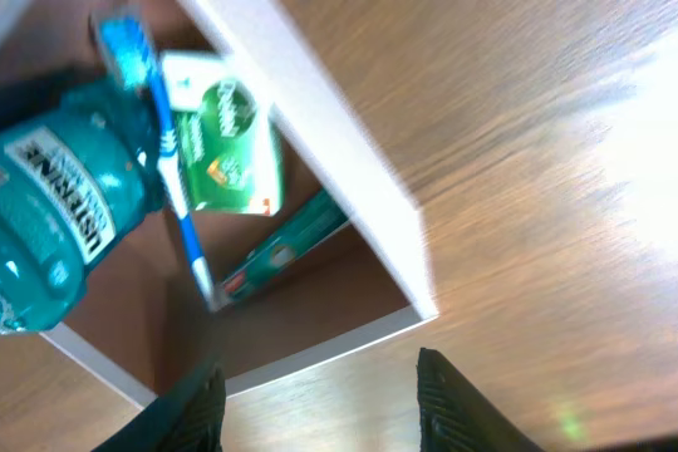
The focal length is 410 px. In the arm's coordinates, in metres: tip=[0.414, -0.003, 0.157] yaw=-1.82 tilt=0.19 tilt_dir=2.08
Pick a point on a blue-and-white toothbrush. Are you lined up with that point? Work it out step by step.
Blue-and-white toothbrush: pixel (127, 48)
Where the gripper would land: (353, 141)
Error right in the picture ≈ -0.109 m
Error up in the picture ≈ 0.048 m
Picture right, in the arm's axes = (cos(yaw), sin(yaw)) = (cos(-1.82), sin(-1.82)) = (-0.247, -0.969)
Picture up, in the arm's axes = (-sin(yaw), cos(yaw)) = (0.969, -0.247)
Move = error right × picture right + error up × picture up = -0.109 × (-0.247, -0.969) + 0.048 × (0.969, -0.247) = (0.073, 0.094) m
Target = tip + move = (0.414, -0.003) + (0.073, 0.094) = (0.487, 0.091) m
Length of the move = √(0.073² + 0.094²) = 0.119 m
Lined up (within 0.02 m)? 0.119 ≥ 0.02, so no
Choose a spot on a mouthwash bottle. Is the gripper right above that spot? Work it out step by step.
Mouthwash bottle: pixel (34, 195)
Where the gripper would land: (353, 141)
Error right in the picture ≈ -0.116 m
Error up in the picture ≈ 0.006 m (measured parallel to the ground, though from here the point appears below the landing spot)
Picture right, in the arm's axes = (cos(yaw), sin(yaw)) = (cos(-1.82), sin(-1.82)) = (-0.247, -0.969)
Picture up, in the arm's axes = (-sin(yaw), cos(yaw)) = (0.969, -0.247)
Move = error right × picture right + error up × picture up = -0.116 × (-0.247, -0.969) + 0.006 × (0.969, -0.247) = (0.034, 0.111) m
Target = tip + move = (0.414, -0.003) + (0.034, 0.111) = (0.448, 0.108) m
Length of the move = √(0.034² + 0.111²) = 0.116 m
Lined up (within 0.02 m)? 0.116 ≥ 0.02, so no
